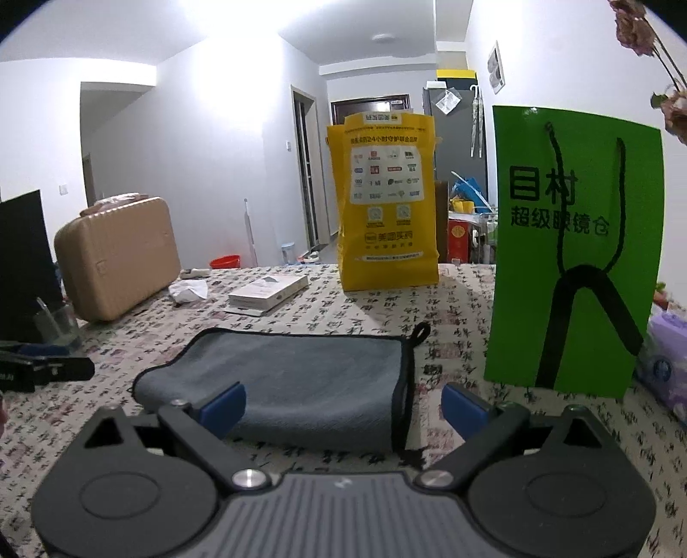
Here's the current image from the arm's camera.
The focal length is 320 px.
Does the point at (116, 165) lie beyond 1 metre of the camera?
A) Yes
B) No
A
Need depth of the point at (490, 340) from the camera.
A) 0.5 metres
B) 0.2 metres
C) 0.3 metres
C
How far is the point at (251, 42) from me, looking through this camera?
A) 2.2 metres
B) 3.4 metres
A
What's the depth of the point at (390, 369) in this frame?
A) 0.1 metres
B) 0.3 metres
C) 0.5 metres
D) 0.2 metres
B
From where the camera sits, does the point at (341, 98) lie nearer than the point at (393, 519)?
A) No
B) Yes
A
